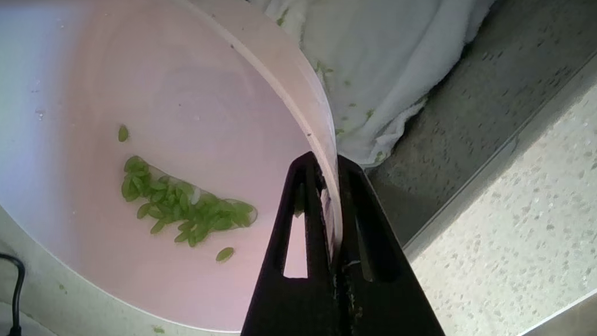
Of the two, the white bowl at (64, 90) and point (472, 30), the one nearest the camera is the white bowl at (64, 90).
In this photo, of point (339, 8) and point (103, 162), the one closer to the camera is point (103, 162).
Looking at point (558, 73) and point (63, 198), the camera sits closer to point (63, 198).
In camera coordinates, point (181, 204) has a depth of 17.8 cm.
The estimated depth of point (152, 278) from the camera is 16.9 cm.
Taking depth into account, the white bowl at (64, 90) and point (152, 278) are 9.0 cm apart.
